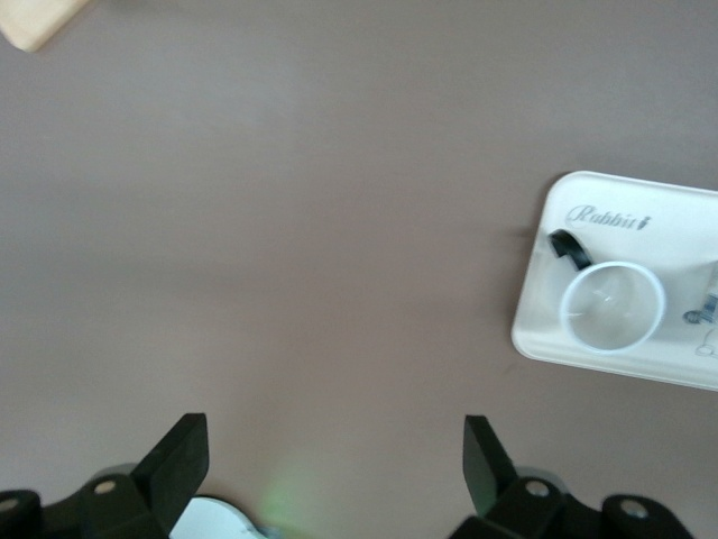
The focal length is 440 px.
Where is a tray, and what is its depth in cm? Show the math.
Pixel: (654, 225)
Opposite edges: (612, 372), (644, 181)
Size in the image = √((644 − 612)² + (372 − 181)²) = 194 px
Real size ≈ 22.4 cm
Distance = focal length × real size / size in the image = 440 × 22.4 / 194 = 50.8 cm
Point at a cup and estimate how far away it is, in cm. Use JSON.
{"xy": [611, 309], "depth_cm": 49.8}
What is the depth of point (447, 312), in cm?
52.4
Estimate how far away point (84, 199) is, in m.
0.53
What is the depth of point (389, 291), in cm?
52.4
